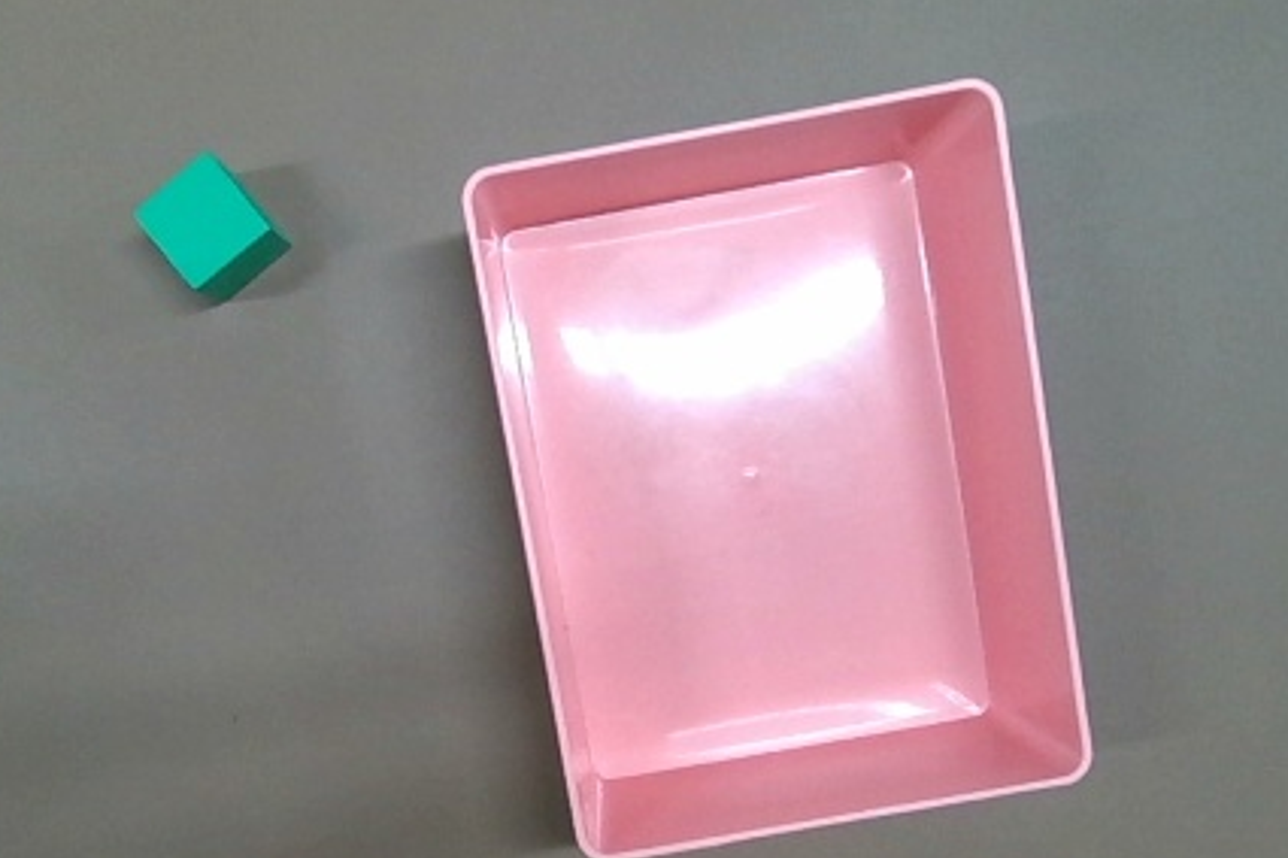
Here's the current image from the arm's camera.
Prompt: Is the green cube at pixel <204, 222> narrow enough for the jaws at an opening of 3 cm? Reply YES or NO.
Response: NO

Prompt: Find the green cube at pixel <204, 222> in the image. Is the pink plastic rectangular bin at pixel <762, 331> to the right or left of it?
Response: right

